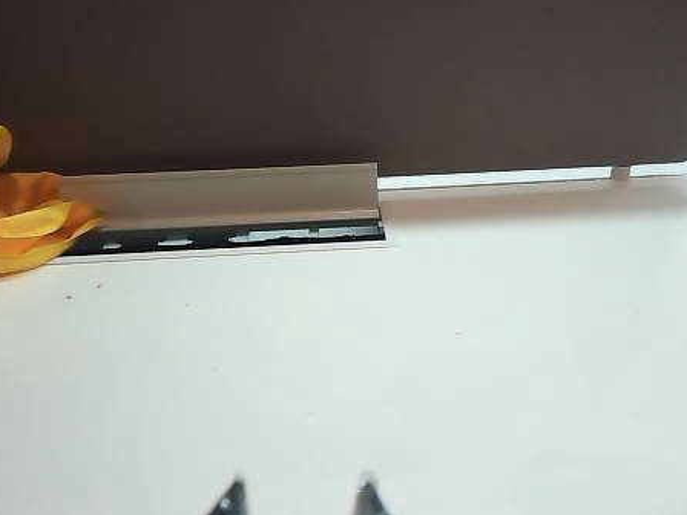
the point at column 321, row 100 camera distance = 0.804 m
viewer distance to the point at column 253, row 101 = 0.801 m
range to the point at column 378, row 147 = 0.839 m
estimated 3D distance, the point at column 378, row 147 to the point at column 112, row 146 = 0.311 m
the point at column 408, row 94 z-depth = 0.805 m
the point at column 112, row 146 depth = 0.820 m
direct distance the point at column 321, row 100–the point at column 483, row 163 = 0.218 m
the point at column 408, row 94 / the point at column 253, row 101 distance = 0.180 m
